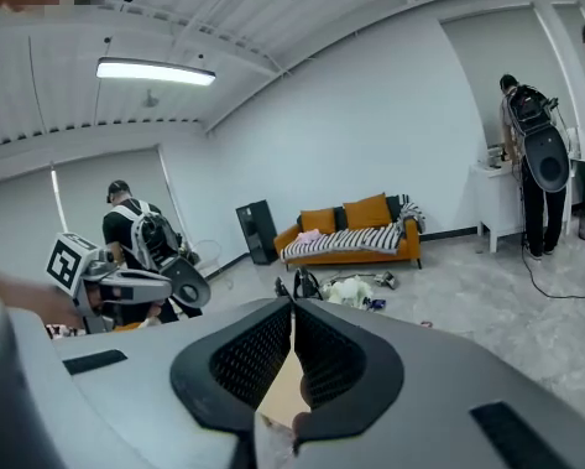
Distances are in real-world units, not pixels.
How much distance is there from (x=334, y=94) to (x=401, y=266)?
2.122m

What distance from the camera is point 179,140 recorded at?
2.687m

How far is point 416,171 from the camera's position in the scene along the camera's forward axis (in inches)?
69.72

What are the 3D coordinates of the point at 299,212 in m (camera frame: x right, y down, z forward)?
(0.111, -0.328, 2.764)

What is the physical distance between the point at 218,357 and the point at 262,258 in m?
3.037

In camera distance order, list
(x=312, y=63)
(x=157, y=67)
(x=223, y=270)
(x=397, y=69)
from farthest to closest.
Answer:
(x=223, y=270), (x=312, y=63), (x=397, y=69), (x=157, y=67)

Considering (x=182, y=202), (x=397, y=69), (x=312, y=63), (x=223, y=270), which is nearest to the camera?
(x=397, y=69)

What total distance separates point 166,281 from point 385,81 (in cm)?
247.4

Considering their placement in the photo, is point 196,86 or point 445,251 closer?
point 445,251

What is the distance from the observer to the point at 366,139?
1.907 meters

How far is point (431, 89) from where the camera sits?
4.360 feet

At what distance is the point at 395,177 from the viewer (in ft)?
6.294

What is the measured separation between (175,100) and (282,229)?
2.568 meters

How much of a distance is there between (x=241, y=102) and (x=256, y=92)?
0.277m

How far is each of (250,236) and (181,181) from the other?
4.955 feet

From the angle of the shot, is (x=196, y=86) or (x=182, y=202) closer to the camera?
(x=196, y=86)

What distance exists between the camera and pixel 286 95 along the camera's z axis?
2.151m

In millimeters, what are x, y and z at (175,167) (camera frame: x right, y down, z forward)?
(-1966, -1062, 2687)

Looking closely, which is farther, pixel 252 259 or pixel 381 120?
pixel 252 259

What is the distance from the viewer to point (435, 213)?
182.4 cm

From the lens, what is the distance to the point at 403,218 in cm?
155.6

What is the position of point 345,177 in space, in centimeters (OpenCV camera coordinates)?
(67.0, -70.3, 221.6)

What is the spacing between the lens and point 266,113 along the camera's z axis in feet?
7.892
